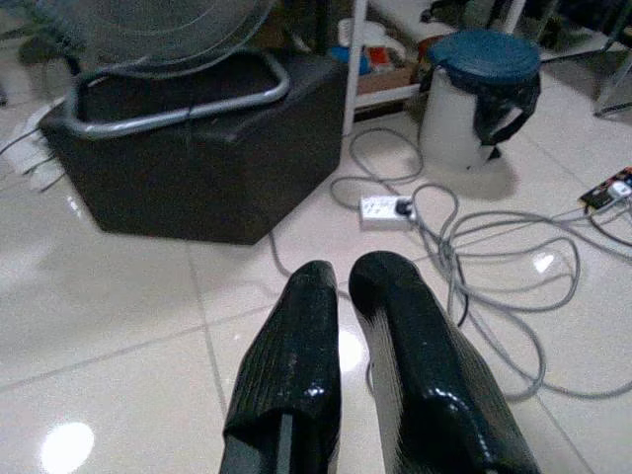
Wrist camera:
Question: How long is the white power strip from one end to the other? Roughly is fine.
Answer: 14 cm

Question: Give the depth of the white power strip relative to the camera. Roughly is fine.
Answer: 102 cm

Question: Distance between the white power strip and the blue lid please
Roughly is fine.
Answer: 43 cm

